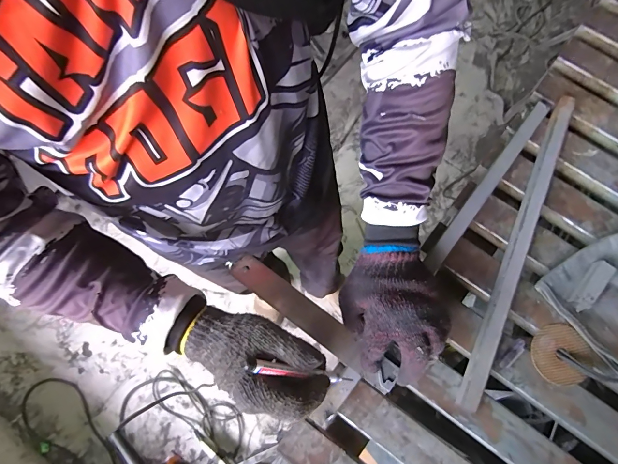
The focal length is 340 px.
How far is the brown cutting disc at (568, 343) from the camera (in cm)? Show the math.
Edge pixels: (529, 355), (592, 355)
True size ≈ 7.7 cm
Apparent size = 592 - 529 = 63 px
Distance from the camera = focal length · true size / apparent size = 340 · 7.7 / 63 = 41.6 cm
